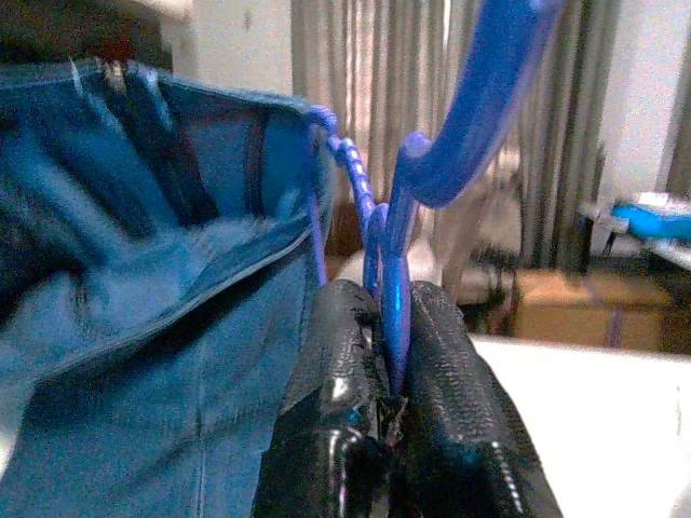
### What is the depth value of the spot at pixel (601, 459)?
42.3 centimeters

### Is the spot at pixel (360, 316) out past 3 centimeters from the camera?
yep

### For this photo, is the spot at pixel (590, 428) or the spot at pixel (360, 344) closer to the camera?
the spot at pixel (360, 344)

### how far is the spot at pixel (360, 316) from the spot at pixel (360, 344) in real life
0.7 centimeters

